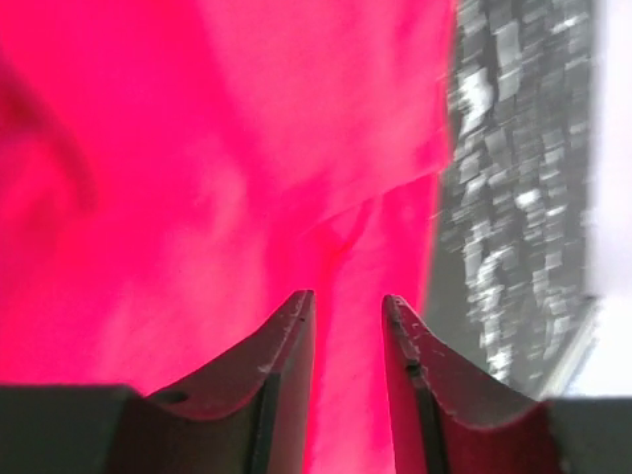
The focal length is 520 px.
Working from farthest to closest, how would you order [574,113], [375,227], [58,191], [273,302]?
[574,113], [375,227], [273,302], [58,191]

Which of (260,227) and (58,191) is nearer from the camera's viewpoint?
(58,191)

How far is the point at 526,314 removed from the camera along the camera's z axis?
49.6 cm

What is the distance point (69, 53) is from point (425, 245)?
0.692ft

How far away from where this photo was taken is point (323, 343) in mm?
266

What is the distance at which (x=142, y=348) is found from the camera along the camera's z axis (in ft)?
0.631

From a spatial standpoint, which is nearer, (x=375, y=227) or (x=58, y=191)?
(x=58, y=191)

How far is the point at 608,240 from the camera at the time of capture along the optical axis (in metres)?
0.637

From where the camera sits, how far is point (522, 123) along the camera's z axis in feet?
1.319

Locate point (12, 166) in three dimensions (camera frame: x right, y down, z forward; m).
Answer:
(-0.085, -0.020, 0.151)

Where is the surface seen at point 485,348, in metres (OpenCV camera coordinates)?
(0.147, 0.097, 0.438)

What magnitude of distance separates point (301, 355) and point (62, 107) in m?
0.103

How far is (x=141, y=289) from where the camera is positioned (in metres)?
0.187

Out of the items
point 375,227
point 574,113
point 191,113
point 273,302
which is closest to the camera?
point 191,113

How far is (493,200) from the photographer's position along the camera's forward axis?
39.1cm

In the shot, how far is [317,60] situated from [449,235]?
17.8 centimetres

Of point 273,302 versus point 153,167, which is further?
point 273,302

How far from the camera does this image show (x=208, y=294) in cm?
20.9

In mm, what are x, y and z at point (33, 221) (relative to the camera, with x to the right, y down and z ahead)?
(-83, -5, 158)

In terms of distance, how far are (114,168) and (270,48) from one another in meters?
0.077

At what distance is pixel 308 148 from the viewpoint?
8.76 inches

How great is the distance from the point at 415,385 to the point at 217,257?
0.463 ft
